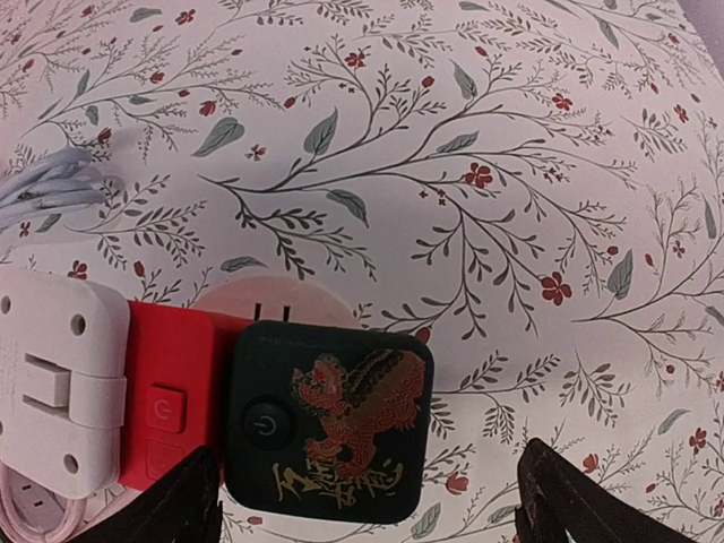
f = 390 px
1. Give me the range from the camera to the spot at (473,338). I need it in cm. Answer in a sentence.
The spot at (473,338) has a depth from the camera of 18.8 cm.
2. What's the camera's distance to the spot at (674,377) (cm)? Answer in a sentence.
From the lens, the spot at (674,377) is about 18.4 cm away.
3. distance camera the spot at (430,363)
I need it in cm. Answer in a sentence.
In camera coordinates, the spot at (430,363) has a depth of 10.1 cm.
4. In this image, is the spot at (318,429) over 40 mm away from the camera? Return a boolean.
true
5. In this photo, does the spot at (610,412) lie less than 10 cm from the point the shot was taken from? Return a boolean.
false
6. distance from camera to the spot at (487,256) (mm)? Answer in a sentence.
From the viewpoint of this photo, the spot at (487,256) is 196 mm away.
